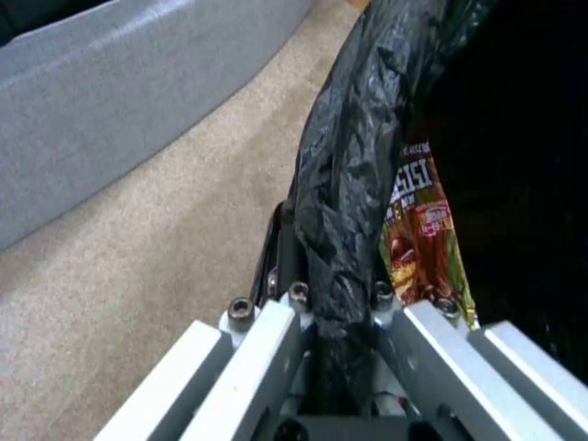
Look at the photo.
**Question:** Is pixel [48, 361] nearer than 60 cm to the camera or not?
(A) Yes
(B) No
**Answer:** A

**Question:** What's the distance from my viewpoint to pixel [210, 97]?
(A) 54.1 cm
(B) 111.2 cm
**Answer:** A

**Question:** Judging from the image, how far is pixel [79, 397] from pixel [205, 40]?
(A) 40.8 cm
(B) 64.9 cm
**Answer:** A

